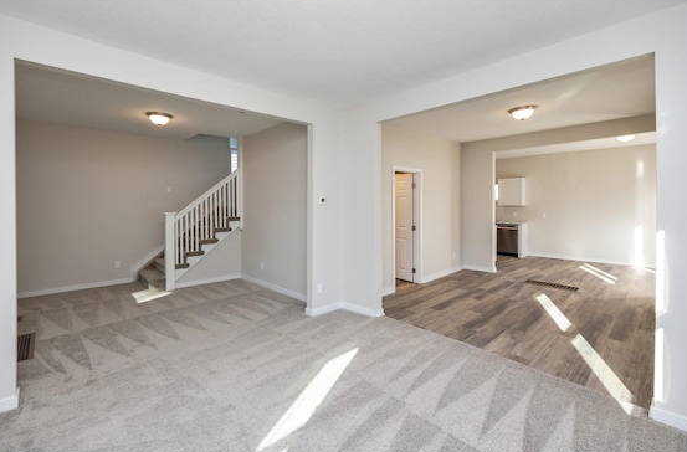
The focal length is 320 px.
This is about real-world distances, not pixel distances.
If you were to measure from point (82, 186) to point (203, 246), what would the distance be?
7.60ft

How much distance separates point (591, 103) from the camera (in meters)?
4.26

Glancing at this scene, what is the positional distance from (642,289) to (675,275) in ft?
14.7

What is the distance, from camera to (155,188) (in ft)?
20.2

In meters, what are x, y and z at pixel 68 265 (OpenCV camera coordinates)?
(-4.72, 0.66, 5.25)

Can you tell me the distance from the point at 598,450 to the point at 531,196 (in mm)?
8293

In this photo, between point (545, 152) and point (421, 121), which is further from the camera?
point (545, 152)

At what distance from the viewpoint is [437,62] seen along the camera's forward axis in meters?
3.02

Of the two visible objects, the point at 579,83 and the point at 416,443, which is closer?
the point at 416,443

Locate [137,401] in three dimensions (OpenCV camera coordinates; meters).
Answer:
(-1.54, 1.30, 2.35)

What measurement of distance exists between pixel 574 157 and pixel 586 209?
4.44 feet

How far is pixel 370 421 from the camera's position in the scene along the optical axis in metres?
2.20

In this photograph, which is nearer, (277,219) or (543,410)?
(543,410)

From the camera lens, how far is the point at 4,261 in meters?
2.15

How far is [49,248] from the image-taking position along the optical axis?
5.06 m

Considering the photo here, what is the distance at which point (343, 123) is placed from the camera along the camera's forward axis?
4490mm

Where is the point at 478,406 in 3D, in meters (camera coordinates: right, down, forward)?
(0.96, 1.29, 2.41)

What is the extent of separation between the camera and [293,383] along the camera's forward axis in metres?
2.65

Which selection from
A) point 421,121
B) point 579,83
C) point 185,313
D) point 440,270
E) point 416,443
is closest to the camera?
point 416,443

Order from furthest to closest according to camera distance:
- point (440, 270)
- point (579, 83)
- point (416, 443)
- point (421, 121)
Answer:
point (440, 270) → point (421, 121) → point (579, 83) → point (416, 443)

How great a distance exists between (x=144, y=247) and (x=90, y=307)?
185 centimetres

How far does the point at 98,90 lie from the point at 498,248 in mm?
9655

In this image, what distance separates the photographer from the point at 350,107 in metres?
4.37
